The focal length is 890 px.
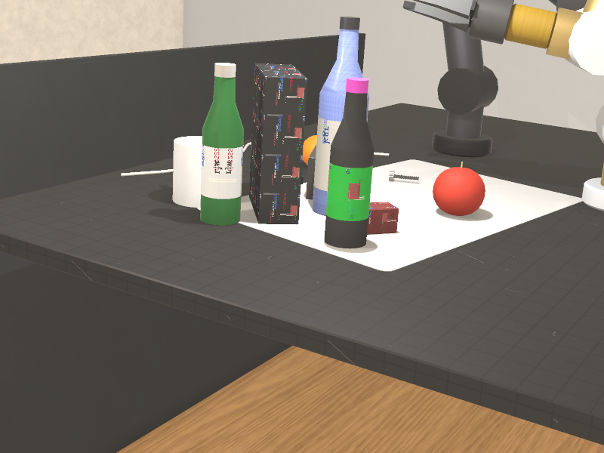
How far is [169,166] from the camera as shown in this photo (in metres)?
1.643

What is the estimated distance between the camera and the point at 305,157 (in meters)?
1.675

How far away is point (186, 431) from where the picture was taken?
2077mm

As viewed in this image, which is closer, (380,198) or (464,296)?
(464,296)

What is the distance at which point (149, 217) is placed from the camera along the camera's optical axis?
1332mm

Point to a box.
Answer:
[277, 143]

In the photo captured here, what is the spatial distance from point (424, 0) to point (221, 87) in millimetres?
392

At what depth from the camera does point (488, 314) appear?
1.042 meters

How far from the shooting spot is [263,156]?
51.11 inches

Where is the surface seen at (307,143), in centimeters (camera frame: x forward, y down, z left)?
(167.1, -15.5, -1.1)

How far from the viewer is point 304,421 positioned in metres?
2.153

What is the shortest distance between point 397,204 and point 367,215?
0.246 metres

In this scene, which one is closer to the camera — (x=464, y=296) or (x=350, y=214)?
(x=464, y=296)

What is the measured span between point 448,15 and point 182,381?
3.615ft

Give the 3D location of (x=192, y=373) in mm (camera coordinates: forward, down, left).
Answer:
(2163, 356, 264)

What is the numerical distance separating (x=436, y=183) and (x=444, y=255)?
21.0 centimetres

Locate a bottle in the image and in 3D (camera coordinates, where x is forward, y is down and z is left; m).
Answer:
[350, 172], at (1.210, -0.073, -0.066)

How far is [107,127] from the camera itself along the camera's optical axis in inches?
68.53

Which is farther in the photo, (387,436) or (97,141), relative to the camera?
(387,436)
